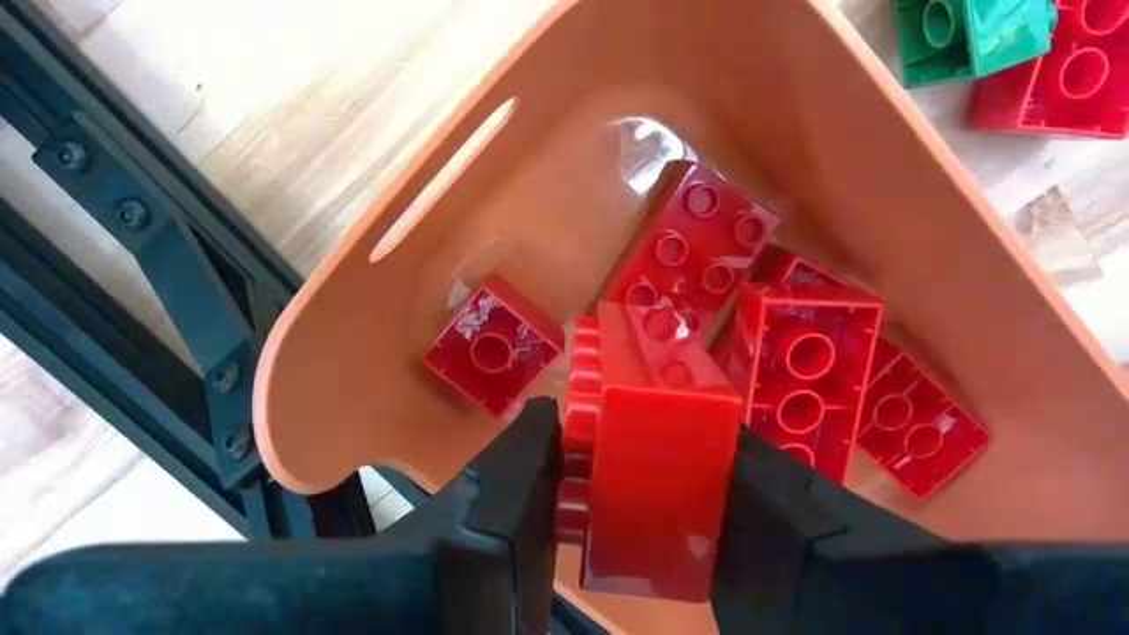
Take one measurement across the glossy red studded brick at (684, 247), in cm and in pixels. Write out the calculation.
Actual size: about 3.0 cm
Endpoints: (647, 229), (741, 276)
Size in the image = sqrt((741 - 647)^2 + (276 - 229)^2) = 105 px
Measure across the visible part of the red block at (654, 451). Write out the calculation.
Actual size: about 2.4 cm
Endpoints: (563, 440), (732, 461)
Size in the image = sqrt((732 - 563)^2 + (461 - 440)^2) = 170 px
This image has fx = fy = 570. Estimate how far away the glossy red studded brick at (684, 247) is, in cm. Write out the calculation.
Distance = focal length * actual size / size in the image = 570 * 3.0 / 105 = 16.3 cm
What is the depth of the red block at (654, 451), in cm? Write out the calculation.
Distance = focal length * actual size / size in the image = 570 * 2.4 / 170 = 8.0 cm
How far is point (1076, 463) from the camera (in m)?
0.150
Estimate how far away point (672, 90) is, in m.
0.166
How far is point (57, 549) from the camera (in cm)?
22.1
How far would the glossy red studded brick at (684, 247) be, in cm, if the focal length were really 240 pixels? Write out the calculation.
Distance = focal length * actual size / size in the image = 240 * 3.0 / 105 = 6.9 cm
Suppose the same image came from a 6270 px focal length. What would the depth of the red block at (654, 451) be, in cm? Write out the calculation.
Distance = focal length * actual size / size in the image = 6270 * 2.4 / 170 = 88.5 cm
